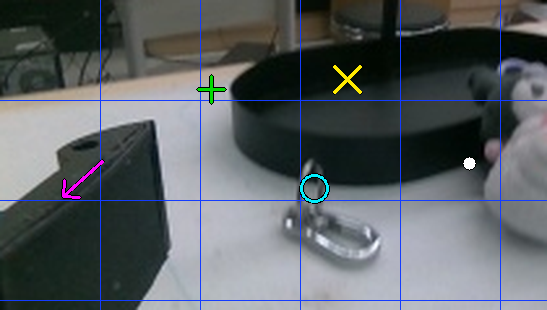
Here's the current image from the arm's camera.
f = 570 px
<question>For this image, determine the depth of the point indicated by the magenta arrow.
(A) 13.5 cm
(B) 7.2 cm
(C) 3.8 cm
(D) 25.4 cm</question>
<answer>(B) 7.2 cm</answer>
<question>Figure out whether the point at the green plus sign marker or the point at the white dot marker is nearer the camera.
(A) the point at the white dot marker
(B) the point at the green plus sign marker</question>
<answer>(A) the point at the white dot marker</answer>
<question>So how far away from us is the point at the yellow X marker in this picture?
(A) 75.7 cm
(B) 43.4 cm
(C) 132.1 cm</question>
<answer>(B) 43.4 cm</answer>
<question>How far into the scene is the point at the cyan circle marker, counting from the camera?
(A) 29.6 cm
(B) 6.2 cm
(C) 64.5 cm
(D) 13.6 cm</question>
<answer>(A) 29.6 cm</answer>
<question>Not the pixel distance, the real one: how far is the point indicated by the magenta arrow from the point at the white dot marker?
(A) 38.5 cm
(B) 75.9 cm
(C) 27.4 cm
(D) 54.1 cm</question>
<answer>(C) 27.4 cm</answer>
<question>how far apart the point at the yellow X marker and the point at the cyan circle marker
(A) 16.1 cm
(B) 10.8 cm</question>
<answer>(A) 16.1 cm</answer>
